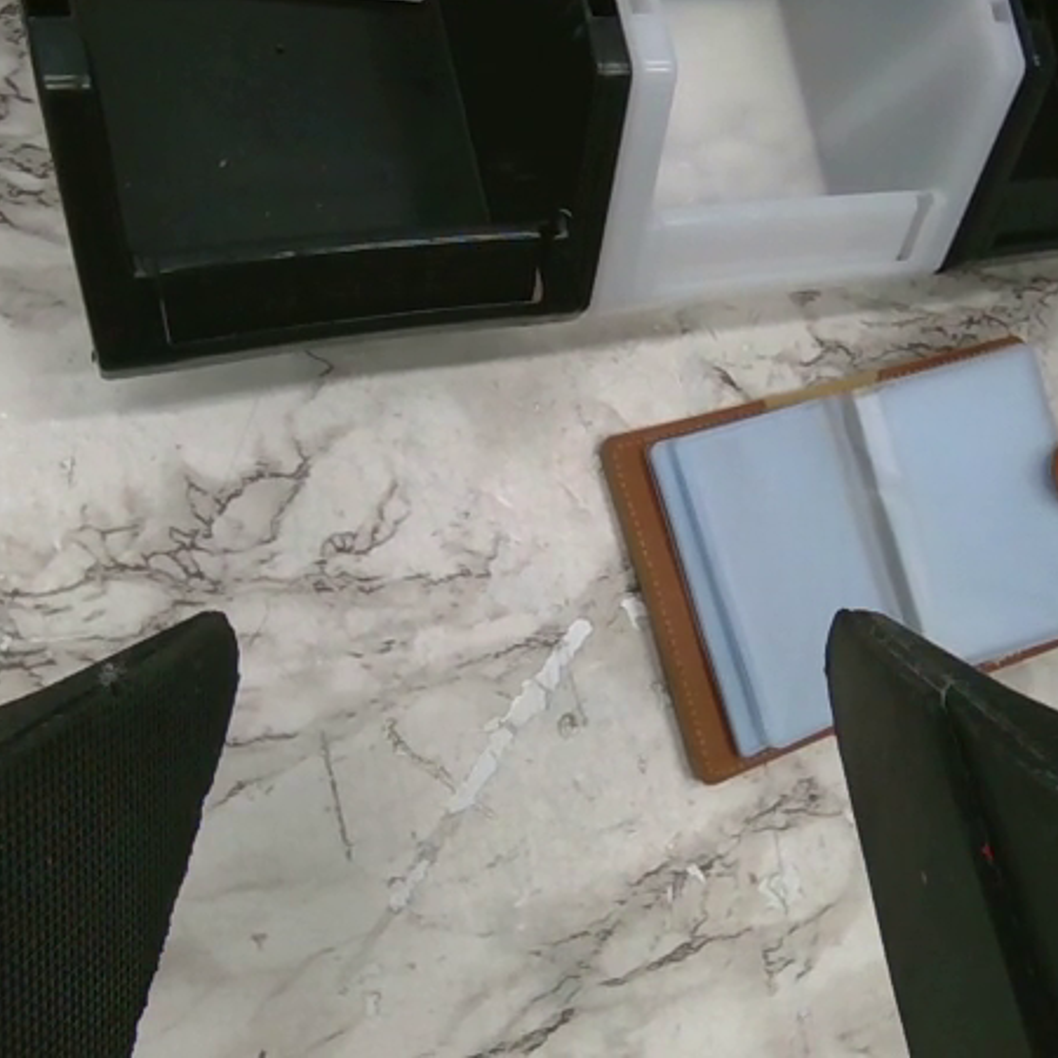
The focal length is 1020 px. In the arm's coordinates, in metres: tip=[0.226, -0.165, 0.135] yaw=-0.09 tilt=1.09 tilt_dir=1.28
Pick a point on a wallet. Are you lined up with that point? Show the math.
Wallet: pixel (885, 492)
Spot straight below the gripper: (371, 659)
Offset right in the picture: about 0.157 m
Offset up in the picture: about 0.052 m
Picture right, in the arm's axes = (cos(yaw), sin(yaw)) = (cos(-0.09), sin(-0.09)) = (0.996, -0.090)
Picture up, in the arm's axes = (-sin(yaw), cos(yaw)) = (0.090, 0.996)
Move = offset right * picture right + offset up * picture up = 0.157 * (0.996, -0.090) + 0.052 * (0.090, 0.996) = (0.161, 0.038) m
Goal = tip + move = (0.226, -0.165) + (0.161, 0.038) = (0.387, -0.127) m
Length of the move = sqrt(0.161^2 + 0.038^2) = 0.165 m
Lined up (within 0.02 m)? 0.165 >= 0.02, so no
